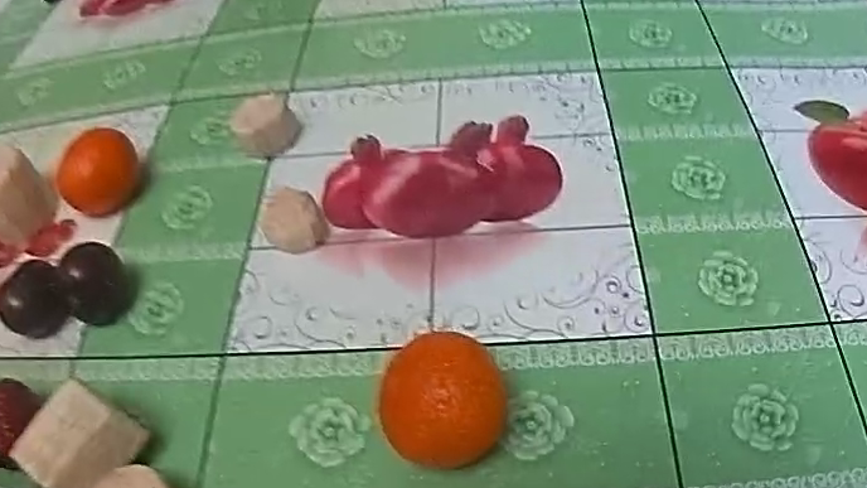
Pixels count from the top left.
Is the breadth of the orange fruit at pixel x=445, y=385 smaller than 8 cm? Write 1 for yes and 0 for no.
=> 1
